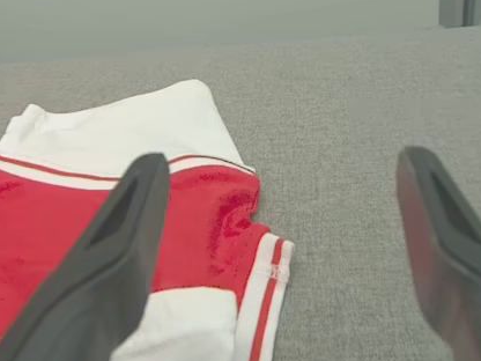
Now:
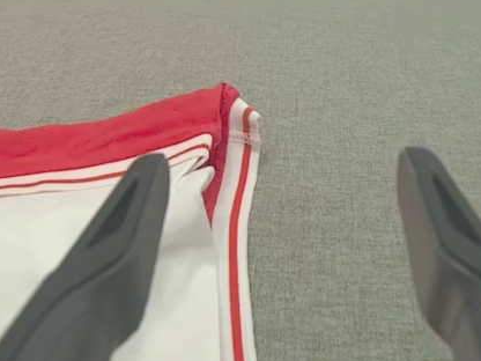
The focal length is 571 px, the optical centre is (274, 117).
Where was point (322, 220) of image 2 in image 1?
[359, 326]
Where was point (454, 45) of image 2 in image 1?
out of view
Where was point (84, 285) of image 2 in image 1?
on the gripper
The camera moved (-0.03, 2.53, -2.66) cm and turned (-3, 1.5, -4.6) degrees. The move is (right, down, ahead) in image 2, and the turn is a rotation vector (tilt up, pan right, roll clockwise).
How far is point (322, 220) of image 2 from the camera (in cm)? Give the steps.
Same point in image 1: (359, 326)
Lens distortion: small
Without the rotation = (359, 326) rotated by (3, -1.5, 4.6) degrees = (327, 298)
Disparity in y = 298 - 220 = 78 px
Pixels from centre = 298 - 117 = 181 px
Depth = (focal length * move down - pixels from centre * move ahead) / disparity = (571 * 2.53 - 181 * (-2.66)) / 78 = (1444.63 - (-481.46)) / 78 = 1926.09 / 78 = 24.7 cm
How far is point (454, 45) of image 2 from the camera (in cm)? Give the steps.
Same point in image 1: out of view, so can't triangulate
Depth by eye: about 38.1 cm
